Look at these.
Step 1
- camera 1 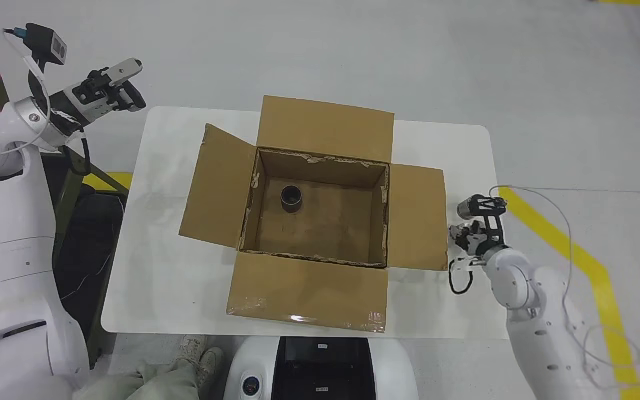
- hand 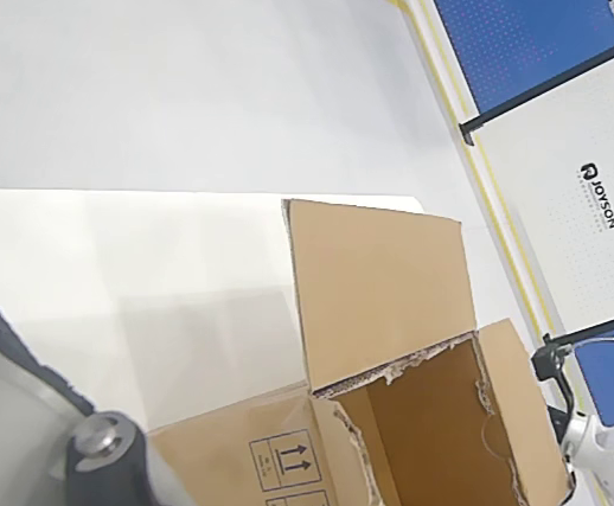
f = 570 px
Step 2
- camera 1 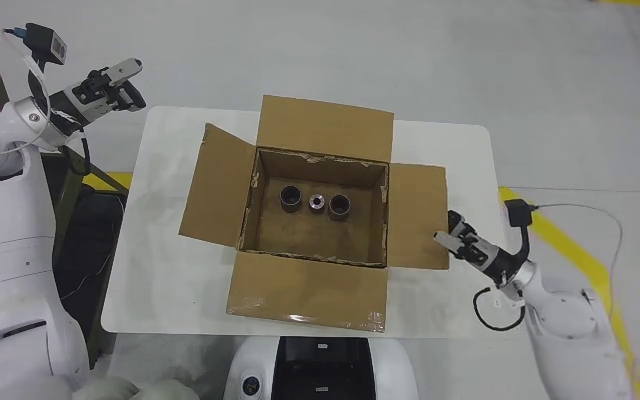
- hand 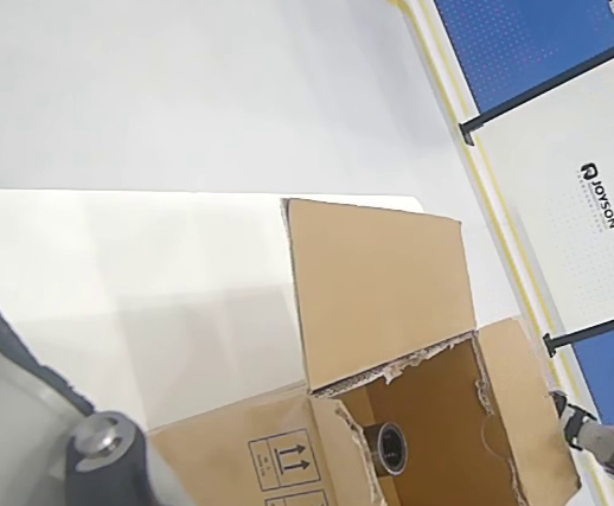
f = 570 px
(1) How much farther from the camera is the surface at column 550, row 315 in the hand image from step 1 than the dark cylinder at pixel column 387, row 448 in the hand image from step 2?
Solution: 2.56 m
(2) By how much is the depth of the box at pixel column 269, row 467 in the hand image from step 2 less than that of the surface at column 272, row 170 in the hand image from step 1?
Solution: 1.41 m
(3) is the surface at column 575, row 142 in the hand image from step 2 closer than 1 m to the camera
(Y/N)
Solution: N
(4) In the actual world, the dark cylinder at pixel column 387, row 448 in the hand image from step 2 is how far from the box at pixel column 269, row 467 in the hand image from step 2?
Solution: approx. 0.22 m
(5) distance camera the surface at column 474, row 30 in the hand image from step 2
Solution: approx. 3.17 m
